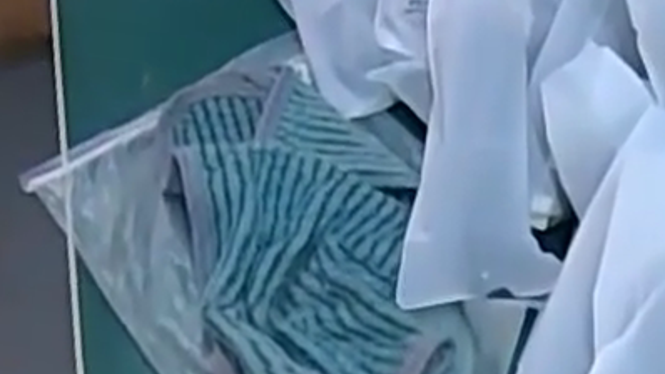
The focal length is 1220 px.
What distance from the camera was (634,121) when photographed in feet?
1.433

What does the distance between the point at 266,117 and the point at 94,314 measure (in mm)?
118

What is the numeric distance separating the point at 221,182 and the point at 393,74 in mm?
101

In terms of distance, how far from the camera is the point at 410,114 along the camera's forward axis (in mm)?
535

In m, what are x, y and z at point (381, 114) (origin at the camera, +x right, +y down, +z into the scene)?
(0.021, -0.031, 0.529)

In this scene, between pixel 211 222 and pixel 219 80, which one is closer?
pixel 211 222

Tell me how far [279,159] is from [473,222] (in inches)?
3.07

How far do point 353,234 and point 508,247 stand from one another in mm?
59

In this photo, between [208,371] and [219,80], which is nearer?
[208,371]

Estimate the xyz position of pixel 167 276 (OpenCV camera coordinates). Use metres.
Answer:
(-0.064, 0.035, 0.473)

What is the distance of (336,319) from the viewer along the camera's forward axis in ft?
1.458

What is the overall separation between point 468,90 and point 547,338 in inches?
4.59

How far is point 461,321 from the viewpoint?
0.448 meters

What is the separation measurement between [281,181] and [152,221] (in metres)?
0.058

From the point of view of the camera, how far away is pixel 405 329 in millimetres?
443

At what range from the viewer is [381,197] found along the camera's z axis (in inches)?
18.82

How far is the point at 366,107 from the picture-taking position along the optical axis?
0.528 meters

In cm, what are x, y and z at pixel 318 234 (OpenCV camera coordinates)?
(-0.5, 1.8, 45.9)

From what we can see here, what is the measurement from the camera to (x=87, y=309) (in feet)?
1.531

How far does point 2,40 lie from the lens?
1.642m
